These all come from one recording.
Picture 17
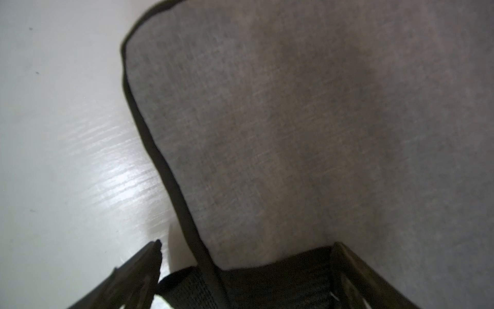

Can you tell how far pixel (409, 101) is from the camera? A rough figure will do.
Approx. 10 cm
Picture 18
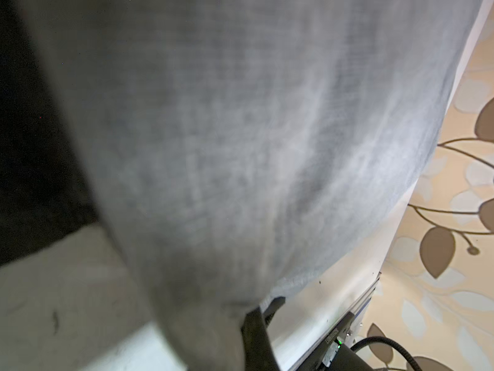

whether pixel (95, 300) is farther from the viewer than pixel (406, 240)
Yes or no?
No
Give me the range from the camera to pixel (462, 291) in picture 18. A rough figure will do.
Approx. 48 cm
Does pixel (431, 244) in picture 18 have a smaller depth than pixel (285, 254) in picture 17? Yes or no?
No
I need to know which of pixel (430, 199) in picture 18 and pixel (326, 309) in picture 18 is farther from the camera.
Pixel (430, 199) in picture 18
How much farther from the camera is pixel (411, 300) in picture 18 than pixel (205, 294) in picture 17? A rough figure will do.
44 cm
